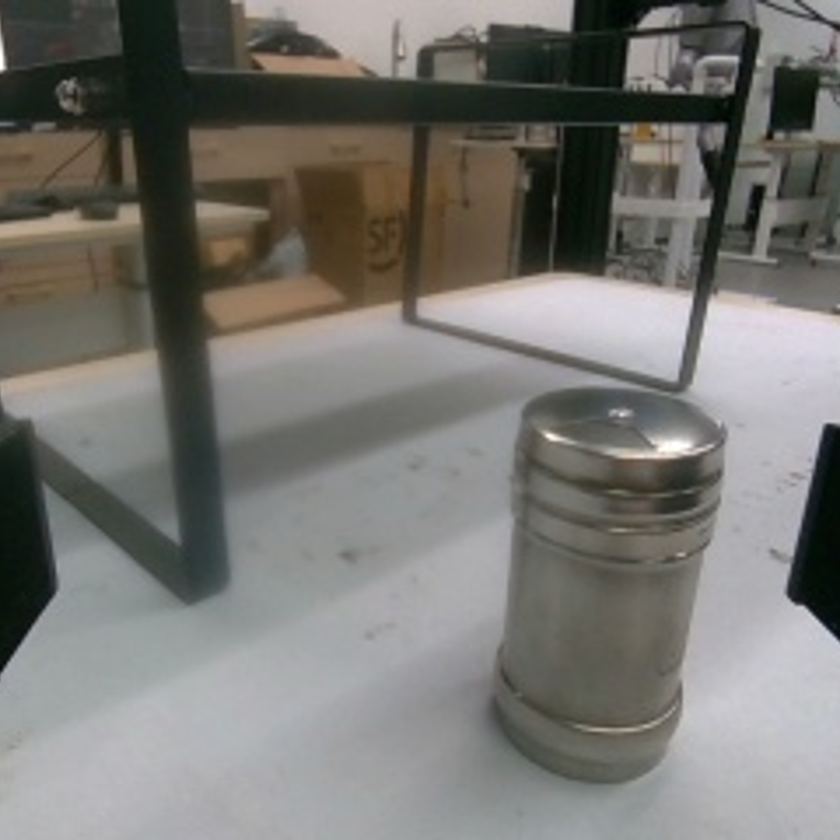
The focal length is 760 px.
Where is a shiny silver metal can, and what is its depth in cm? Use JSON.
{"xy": [617, 463], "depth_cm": 14.0}
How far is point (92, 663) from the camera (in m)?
0.20
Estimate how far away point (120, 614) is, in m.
0.23
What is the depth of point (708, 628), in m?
0.22
